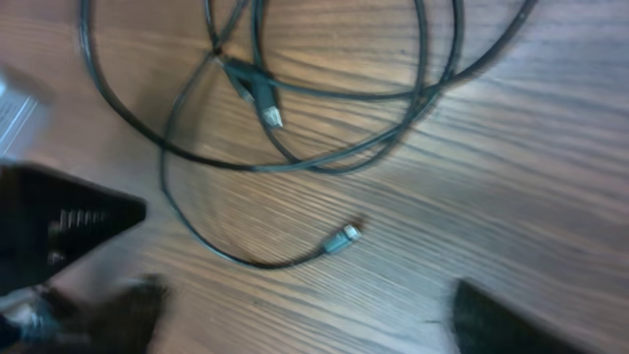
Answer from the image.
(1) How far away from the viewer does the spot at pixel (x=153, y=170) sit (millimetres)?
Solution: around 308 millimetres
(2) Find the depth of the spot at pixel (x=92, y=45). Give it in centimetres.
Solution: around 33 centimetres
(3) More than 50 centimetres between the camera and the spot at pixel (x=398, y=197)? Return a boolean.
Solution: false
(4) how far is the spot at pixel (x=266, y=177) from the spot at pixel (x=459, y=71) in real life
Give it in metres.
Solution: around 0.15 metres
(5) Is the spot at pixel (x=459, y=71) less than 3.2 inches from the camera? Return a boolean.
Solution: false
